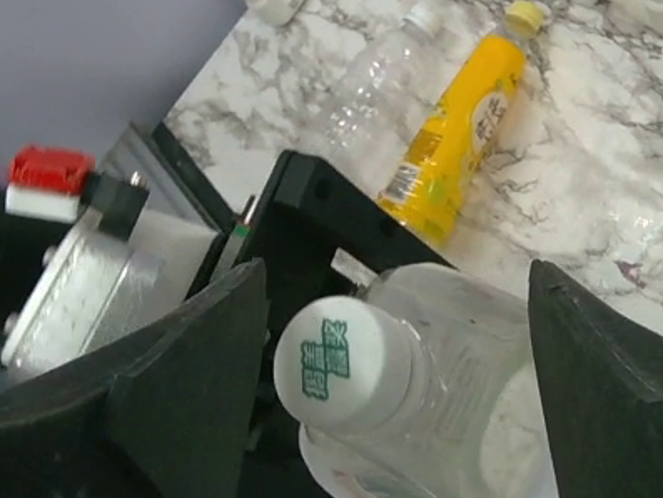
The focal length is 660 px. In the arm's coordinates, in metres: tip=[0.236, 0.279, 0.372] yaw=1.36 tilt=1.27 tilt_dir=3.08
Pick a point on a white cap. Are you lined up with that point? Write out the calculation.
White cap: pixel (346, 361)
Going straight down, the gripper lands at: (479, 310)
Gap right in the picture ≈ -0.010 m
Gap up in the picture ≈ -0.019 m
Picture right, in the arm's axes = (cos(yaw), sin(yaw)) = (cos(1.36), sin(1.36)) = (0.209, 0.978)
Picture up, in the arm's axes = (-sin(yaw), cos(yaw)) = (-0.978, 0.209)
Move = gap right × picture right + gap up × picture up = -0.010 × (0.209, 0.978) + (-0.019) × (-0.978, 0.209) = (0.016, -0.014) m
Target = tip + move = (0.236, 0.279) + (0.016, -0.014) = (0.252, 0.265) m
Length of the move = √(0.016² + (-0.014)²) = 0.021 m
Lined up (within 0.02 m)? 0.021 ≥ 0.02, so no
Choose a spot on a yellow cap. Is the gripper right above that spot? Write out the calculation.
Yellow cap: pixel (525, 17)
Going straight down, the gripper lands at: (479, 310)
Gap right in the picture ≈ -0.056 m (measured parallel to the ground, though from here the point appears right of the landing spot)
Gap up in the picture ≈ 0.288 m
Picture right, in the arm's axes = (cos(yaw), sin(yaw)) = (cos(1.36), sin(1.36)) = (0.209, 0.978)
Picture up, in the arm's axes = (-sin(yaw), cos(yaw)) = (-0.978, 0.209)
Move = gap right × picture right + gap up × picture up = -0.056 × (0.209, 0.978) + 0.288 × (-0.978, 0.209) = (-0.293, 0.005) m
Target = tip + move = (0.236, 0.279) + (-0.293, 0.005) = (-0.057, 0.284) m
Length of the move = √((-0.293)² + 0.005²) = 0.293 m
Lined up (within 0.02 m)? 0.293 ≥ 0.02, so no
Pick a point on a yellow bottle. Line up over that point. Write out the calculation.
Yellow bottle: pixel (425, 193)
Going straight down, the gripper lands at: (479, 310)
Gap right in the picture ≈ -0.132 m
Gap up in the picture ≈ 0.135 m
Picture right, in the arm's axes = (cos(yaw), sin(yaw)) = (cos(1.36), sin(1.36)) = (0.209, 0.978)
Picture up, in the arm's axes = (-sin(yaw), cos(yaw)) = (-0.978, 0.209)
Move = gap right × picture right + gap up × picture up = -0.132 × (0.209, 0.978) + 0.135 × (-0.978, 0.209) = (-0.160, -0.101) m
Target = tip + move = (0.236, 0.279) + (-0.160, -0.101) = (0.076, 0.178) m
Length of the move = √((-0.160)² + (-0.101)²) = 0.189 m
Already lined up (within 0.02 m)? 0.189 ≥ 0.02, so no
